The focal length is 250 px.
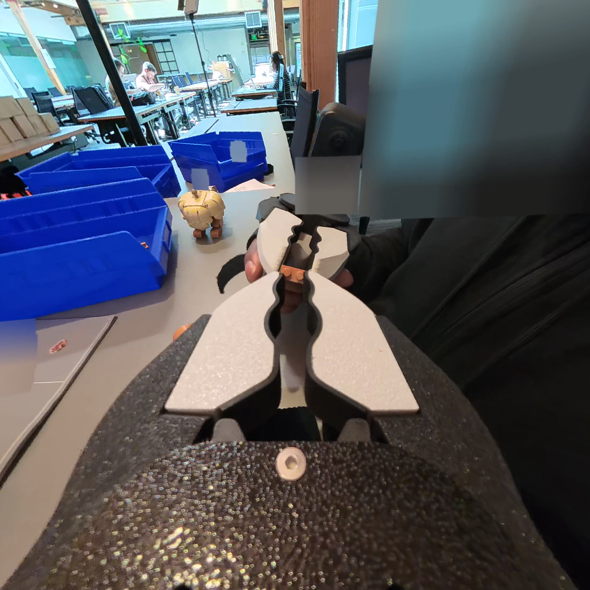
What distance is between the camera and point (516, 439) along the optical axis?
15.5cm

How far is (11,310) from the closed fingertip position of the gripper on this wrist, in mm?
413

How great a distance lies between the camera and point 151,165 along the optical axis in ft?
2.503

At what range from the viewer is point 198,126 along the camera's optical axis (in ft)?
6.812

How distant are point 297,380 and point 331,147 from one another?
0.222 meters

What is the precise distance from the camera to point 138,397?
0.065 m

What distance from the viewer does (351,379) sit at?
0.070 meters

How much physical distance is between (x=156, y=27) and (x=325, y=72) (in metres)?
5.838

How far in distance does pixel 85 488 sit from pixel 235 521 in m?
0.032

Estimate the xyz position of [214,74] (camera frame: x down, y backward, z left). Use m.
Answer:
(-4.319, -4.856, 1.570)

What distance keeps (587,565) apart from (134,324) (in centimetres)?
42.3

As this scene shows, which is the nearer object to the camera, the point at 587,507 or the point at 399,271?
the point at 587,507

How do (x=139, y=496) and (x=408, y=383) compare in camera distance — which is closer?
(x=139, y=496)

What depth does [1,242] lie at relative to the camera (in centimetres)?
42.8

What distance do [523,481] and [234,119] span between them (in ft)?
8.940

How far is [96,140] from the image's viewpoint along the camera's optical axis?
3.933 metres

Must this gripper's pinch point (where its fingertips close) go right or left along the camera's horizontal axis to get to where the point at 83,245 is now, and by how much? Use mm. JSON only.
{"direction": "left", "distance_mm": 247}

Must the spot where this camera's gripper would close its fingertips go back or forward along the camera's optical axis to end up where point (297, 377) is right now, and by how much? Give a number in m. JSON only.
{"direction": "forward", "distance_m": 0.111}

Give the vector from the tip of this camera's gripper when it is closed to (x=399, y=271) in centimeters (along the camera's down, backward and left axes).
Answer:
(-1.8, -16.0, -12.9)

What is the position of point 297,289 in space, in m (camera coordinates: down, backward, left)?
(-0.006, -0.238, -0.003)

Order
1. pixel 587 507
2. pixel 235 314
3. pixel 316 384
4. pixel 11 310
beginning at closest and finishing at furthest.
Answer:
pixel 316 384 < pixel 235 314 < pixel 587 507 < pixel 11 310

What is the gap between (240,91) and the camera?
156.85 inches

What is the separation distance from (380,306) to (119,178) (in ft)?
2.221

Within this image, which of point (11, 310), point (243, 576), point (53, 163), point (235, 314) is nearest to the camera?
point (243, 576)

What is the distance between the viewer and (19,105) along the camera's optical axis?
2033mm

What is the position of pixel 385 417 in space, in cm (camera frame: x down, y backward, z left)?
(3.0, -6.2, -2.2)
